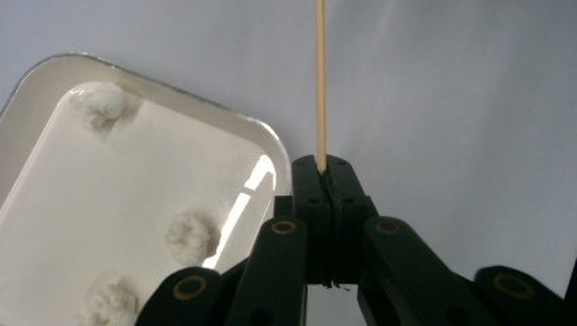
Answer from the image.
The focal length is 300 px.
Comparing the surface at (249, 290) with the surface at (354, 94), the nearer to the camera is the surface at (249, 290).
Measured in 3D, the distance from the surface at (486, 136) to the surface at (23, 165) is 24.2 cm.
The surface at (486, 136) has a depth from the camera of 14.4 cm.
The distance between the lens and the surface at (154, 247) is 14.8 cm.
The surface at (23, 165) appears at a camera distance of 15.9 cm.
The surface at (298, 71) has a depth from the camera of 15.8 cm.
